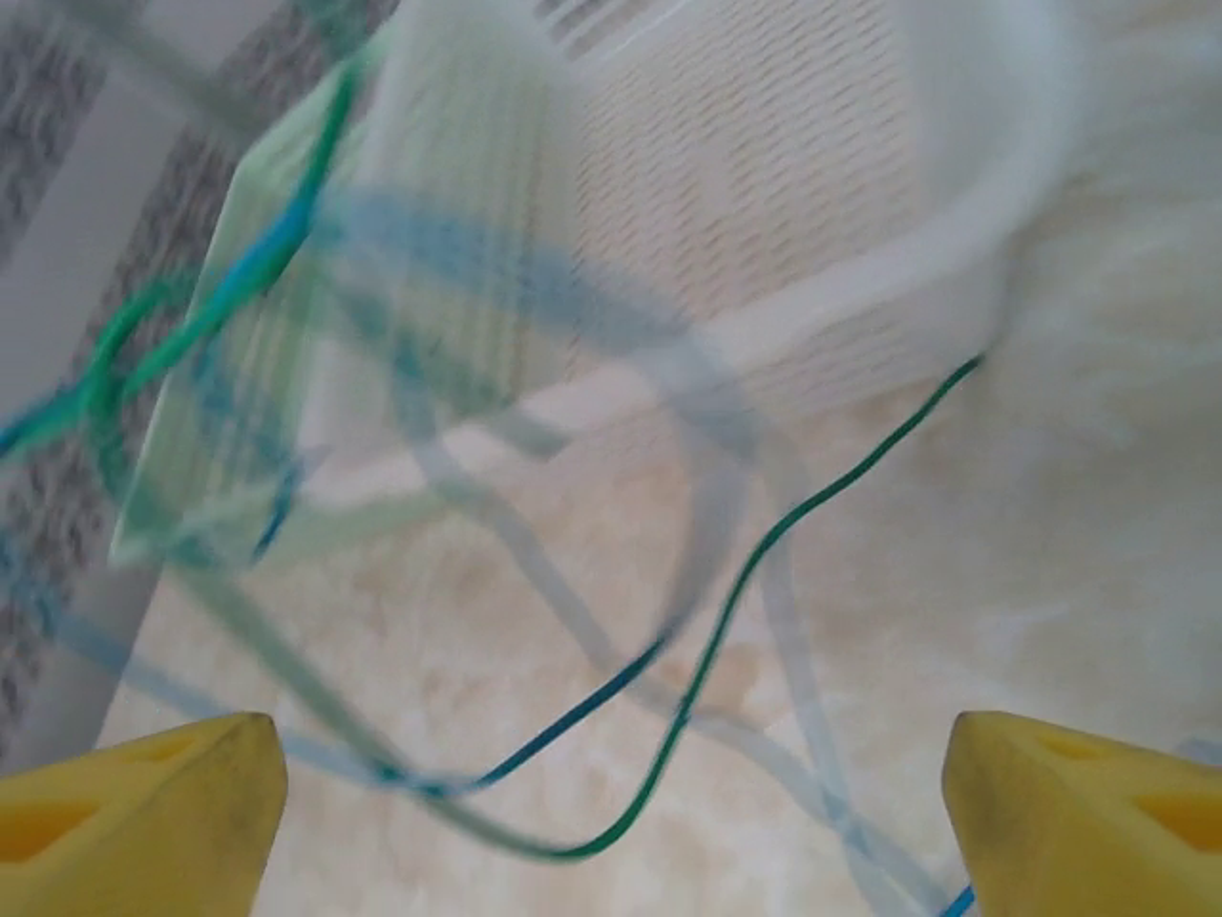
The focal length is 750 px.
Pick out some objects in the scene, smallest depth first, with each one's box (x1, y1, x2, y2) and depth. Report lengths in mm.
white plastic basket: [141, 0, 1075, 527], 295 mm
green string: [19, 61, 980, 862], 448 mm
light green plastic basket: [111, 27, 437, 564], 492 mm
blue string: [0, 208, 974, 917], 512 mm

